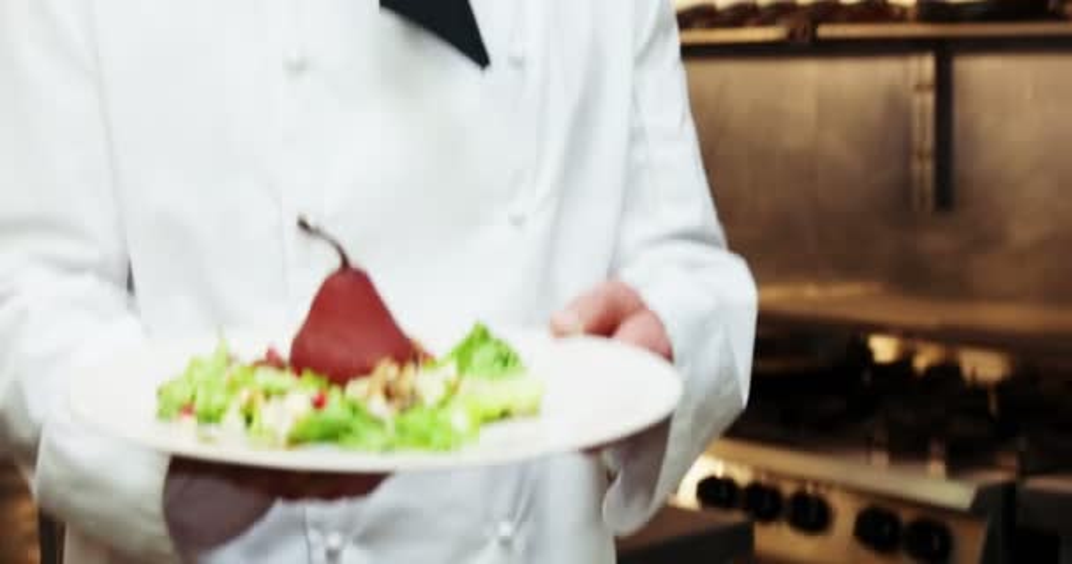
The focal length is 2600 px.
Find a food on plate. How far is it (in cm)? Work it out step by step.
Location: (351, 383)
Endpoints: (157, 390), (535, 376)
Size in pixels = sqrt((535 - 157)^2 + (390 - 376)^2) = 378 px
Real size ≈ 18.6 cm
Distance from the camera = focal length * real size / size in pixels = 2600 * 18.6 / 378 = 127.9 cm
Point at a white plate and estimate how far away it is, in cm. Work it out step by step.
Location: (563, 423)
Endpoints: (76, 408), (679, 397)
Size in pixels = sqrt((679 - 76)^2 + (408 - 397)^2) = 603 px
Real size ≈ 29.5 cm
Distance from the camera = focal length * real size / size in pixels = 2600 * 29.5 / 603 = 127.2 cm
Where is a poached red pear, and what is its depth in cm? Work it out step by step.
Location: (348, 325)
Endpoints: (307, 221), (360, 376)
Size in pixels = sqrt((360 - 307)^2 + (376 - 221)^2) = 164 px
Real size ≈ 8.3 cm
Distance from the camera = focal length * real size / size in pixels = 2600 * 8.3 / 164 = 131.6 cm
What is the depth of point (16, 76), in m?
1.45
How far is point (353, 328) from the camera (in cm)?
131.1
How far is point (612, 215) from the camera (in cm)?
157.9
